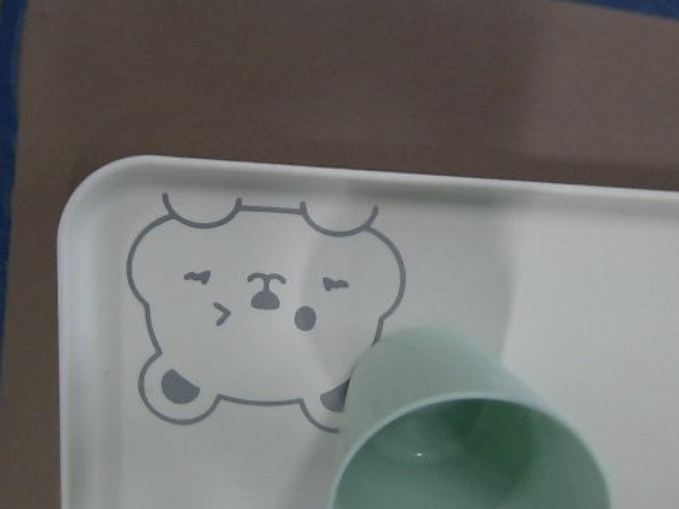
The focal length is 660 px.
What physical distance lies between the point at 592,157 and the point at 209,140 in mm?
138

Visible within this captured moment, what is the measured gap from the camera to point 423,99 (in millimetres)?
235

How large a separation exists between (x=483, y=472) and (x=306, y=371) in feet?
0.241

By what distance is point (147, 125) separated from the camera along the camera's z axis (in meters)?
0.229

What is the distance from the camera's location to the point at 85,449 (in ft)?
0.825

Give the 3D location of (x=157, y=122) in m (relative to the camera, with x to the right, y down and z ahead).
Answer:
(-0.064, -0.047, 0.230)

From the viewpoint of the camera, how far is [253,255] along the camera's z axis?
24.2cm

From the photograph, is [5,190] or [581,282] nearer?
[5,190]

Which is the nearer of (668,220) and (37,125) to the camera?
(37,125)

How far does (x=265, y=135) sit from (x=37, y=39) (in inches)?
3.30

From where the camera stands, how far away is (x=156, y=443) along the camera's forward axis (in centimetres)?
25.5

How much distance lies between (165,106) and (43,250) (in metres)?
0.070

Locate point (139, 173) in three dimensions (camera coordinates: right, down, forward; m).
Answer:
(-0.070, -0.028, 0.228)

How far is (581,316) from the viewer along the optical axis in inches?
10.06

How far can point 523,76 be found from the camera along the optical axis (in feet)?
0.772

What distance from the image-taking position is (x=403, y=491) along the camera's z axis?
23.8 centimetres

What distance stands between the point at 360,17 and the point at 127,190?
0.101 metres

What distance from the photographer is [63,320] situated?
0.235 m

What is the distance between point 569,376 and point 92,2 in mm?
222

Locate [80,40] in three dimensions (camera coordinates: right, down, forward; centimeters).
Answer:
(-8.9, -7.3, 22.2)
